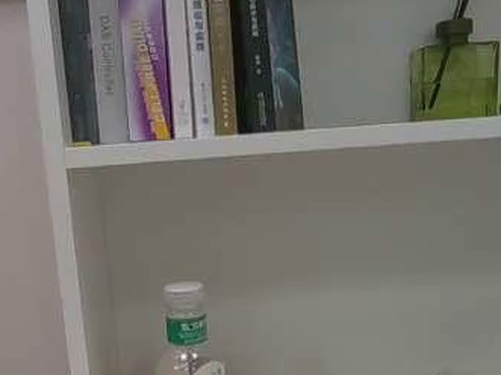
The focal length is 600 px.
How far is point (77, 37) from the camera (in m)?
0.561
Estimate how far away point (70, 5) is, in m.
0.546
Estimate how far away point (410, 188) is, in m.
0.768
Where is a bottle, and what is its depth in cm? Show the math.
Pixel: (465, 91)
Opposite edges: (410, 69), (498, 69)
Size in pixels = 498 − 410 = 88 px
Actual size ≈ 9.9 cm
Depth = focal length × actual size ÷ size in pixels = 600 × 9.9 ÷ 88 = 67.5 cm
